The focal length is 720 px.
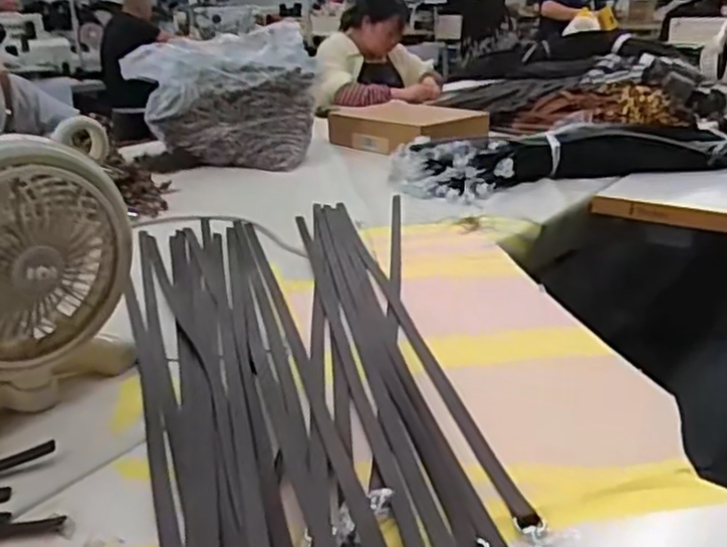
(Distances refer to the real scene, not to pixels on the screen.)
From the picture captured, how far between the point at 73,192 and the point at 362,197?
774 millimetres

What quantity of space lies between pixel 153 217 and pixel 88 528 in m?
0.914

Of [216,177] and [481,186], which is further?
[216,177]

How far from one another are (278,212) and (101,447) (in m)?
0.801

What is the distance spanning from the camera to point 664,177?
1551 mm

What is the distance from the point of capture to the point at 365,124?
80.44 inches

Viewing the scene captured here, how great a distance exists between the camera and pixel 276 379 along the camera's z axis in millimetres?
733

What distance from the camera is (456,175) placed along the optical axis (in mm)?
1442

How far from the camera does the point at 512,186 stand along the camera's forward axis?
143.4 centimetres

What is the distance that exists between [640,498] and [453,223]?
734mm

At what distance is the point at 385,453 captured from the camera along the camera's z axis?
1.985 feet

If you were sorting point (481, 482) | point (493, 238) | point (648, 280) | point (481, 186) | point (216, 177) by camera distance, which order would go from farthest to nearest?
point (648, 280), point (216, 177), point (481, 186), point (493, 238), point (481, 482)

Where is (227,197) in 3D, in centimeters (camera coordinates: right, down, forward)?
(-28.6, -15.9, 151.3)

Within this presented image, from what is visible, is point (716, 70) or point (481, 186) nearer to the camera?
point (481, 186)

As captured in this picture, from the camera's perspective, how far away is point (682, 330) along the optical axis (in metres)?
2.320

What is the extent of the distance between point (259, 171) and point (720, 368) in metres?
1.554

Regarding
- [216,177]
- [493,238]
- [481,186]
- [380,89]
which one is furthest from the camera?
[380,89]

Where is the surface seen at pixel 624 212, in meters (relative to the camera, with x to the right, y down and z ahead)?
(0.494, -0.115, 1.364)

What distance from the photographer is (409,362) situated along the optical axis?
29.77 inches

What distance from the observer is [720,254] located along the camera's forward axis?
2321mm

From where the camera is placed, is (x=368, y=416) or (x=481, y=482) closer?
(x=481, y=482)

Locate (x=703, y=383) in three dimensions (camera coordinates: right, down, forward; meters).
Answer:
(1.050, 0.340, 2.223)

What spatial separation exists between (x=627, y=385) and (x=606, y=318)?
66.07 inches
